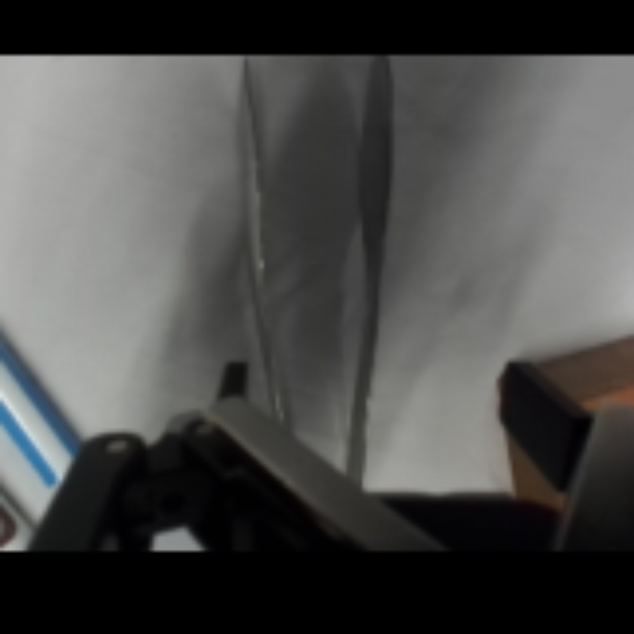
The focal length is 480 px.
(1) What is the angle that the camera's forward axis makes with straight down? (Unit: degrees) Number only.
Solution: 17
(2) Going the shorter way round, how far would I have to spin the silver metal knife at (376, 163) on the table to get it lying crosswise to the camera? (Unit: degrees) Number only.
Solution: 88
